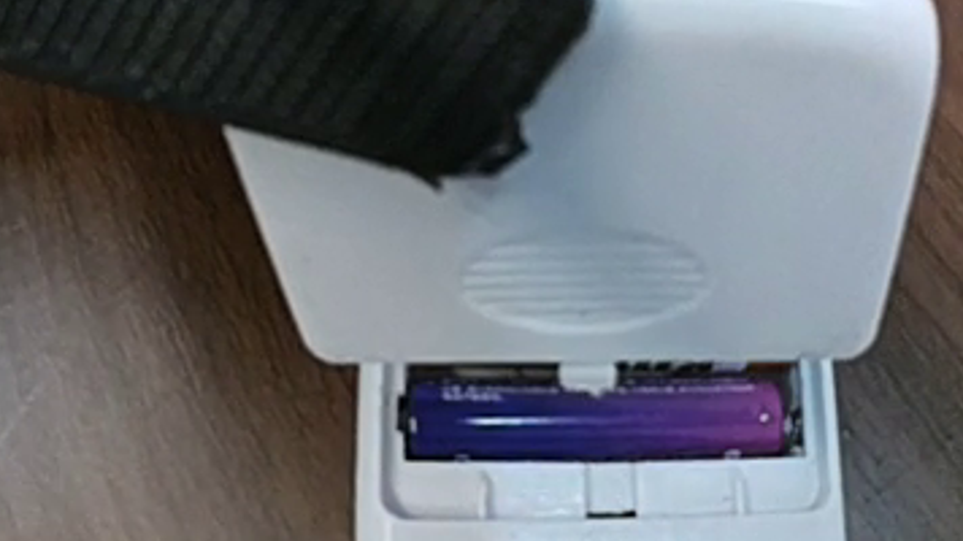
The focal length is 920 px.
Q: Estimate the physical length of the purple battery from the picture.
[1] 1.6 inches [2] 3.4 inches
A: [1] 1.6 inches
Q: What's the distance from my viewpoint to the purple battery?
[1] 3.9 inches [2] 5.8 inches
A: [1] 3.9 inches
